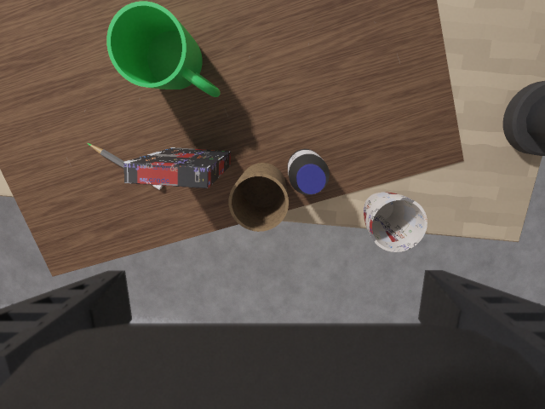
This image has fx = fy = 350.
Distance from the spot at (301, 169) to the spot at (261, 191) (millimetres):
114
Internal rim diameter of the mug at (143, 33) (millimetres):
71
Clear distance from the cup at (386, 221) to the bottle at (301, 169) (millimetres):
60
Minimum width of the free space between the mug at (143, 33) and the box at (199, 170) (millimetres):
64
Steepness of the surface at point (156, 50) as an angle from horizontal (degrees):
0
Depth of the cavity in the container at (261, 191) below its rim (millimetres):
88
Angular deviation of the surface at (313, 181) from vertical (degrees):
90
